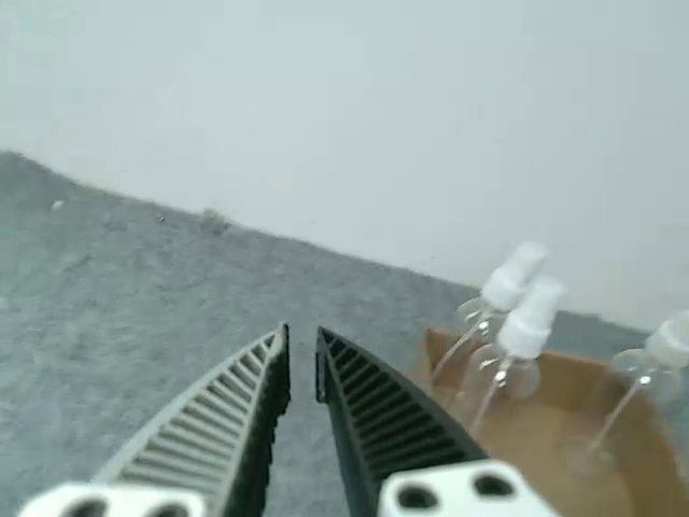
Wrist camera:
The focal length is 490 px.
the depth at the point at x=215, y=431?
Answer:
around 8.9 cm
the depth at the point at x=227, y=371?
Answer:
around 10.9 cm
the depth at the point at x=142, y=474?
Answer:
around 8.1 cm
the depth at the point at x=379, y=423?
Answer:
around 9.6 cm
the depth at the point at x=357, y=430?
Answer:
around 9.6 cm
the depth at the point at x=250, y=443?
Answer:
around 9.0 cm
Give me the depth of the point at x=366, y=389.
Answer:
around 10.8 cm
